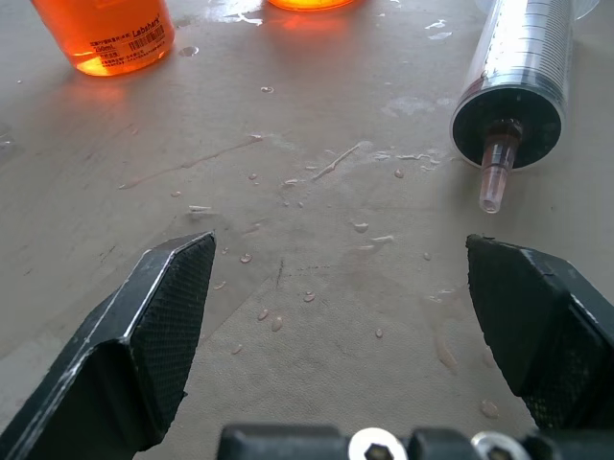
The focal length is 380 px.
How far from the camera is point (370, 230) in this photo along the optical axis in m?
0.146

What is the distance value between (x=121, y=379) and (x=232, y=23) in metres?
0.270

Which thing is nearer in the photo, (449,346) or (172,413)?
(172,413)

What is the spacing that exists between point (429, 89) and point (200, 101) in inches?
4.90

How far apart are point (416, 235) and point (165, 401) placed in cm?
10.5

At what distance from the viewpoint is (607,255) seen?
128mm

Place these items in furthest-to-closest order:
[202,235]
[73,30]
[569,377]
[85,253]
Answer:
1. [73,30]
2. [85,253]
3. [202,235]
4. [569,377]

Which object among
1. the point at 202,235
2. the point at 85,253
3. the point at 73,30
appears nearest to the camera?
the point at 202,235

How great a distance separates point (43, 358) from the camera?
12.1cm

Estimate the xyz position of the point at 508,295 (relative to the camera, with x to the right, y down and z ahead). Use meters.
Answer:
(0.045, 0.014, 0.080)

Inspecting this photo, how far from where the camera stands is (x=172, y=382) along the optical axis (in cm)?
7.1

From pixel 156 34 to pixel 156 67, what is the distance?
0.019m

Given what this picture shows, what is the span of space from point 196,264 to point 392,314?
68 millimetres

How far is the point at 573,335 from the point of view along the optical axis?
0.063 meters

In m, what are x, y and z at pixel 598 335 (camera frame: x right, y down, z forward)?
(0.047, 0.017, 0.059)

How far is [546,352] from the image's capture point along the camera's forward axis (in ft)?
0.224

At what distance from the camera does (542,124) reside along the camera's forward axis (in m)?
0.136

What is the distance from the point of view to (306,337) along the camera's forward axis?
0.122 metres

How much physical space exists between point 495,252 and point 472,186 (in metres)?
0.076

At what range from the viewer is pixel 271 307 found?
130 mm

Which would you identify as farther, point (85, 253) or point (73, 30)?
point (73, 30)

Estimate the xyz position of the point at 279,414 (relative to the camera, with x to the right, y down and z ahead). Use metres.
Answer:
(-0.006, 0.054, 0.109)
